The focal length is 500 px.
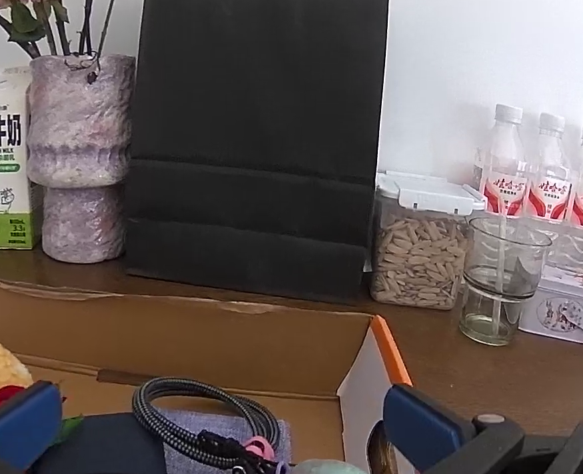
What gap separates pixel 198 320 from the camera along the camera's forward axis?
325 mm

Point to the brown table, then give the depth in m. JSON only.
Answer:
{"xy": [524, 388], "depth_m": 0.383}

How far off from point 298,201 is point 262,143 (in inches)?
2.64

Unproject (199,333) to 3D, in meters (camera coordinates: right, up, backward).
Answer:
(-0.062, -0.065, -0.328)

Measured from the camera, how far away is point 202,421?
0.295 metres

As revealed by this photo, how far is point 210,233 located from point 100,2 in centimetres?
30.8

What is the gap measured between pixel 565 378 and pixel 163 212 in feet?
1.437

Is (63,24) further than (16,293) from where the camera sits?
Yes

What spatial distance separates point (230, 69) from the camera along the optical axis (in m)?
0.474

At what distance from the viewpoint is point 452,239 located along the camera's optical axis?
19.48 inches

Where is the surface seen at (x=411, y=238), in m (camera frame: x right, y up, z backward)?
(0.123, 0.000, -0.498)

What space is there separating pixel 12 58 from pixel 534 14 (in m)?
0.692

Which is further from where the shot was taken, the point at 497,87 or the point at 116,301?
the point at 497,87

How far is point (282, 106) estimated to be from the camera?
47.5 cm

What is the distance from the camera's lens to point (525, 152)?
20.95 inches

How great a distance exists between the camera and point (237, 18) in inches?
18.24

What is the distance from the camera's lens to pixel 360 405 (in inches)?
11.75

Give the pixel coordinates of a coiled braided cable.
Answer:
(204, 421)

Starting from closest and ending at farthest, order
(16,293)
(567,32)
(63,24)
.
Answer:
(16,293)
(63,24)
(567,32)

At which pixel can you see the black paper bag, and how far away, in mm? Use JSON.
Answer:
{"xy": [257, 135], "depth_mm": 485}
